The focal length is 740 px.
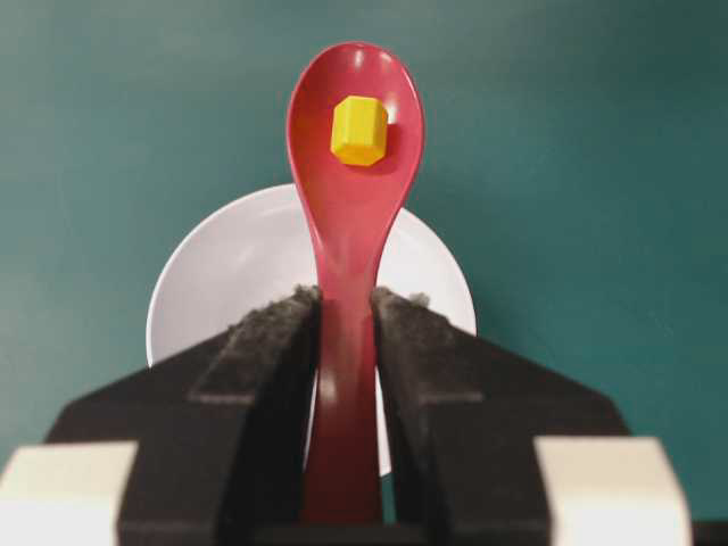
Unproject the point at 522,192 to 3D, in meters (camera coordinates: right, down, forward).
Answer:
(0.101, -0.056, 0.458)

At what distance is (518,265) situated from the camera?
437 mm

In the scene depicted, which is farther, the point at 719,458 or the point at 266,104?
the point at 266,104

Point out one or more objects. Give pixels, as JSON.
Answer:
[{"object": "spoon", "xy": [347, 228]}]

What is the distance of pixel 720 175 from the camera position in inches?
18.70

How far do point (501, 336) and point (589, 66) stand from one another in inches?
8.43

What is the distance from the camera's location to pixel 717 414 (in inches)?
16.04

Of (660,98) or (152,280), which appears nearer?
(152,280)

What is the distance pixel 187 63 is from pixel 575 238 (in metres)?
0.27

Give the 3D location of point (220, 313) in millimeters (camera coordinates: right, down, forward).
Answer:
(-71, 15, 375)

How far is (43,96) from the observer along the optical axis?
46.2 centimetres

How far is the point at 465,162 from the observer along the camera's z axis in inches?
18.29

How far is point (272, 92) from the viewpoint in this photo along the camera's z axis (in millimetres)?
477

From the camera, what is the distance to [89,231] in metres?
0.43

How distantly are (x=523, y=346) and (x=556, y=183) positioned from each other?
0.11 meters

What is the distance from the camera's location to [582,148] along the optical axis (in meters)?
0.48

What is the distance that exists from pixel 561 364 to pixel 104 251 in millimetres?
266
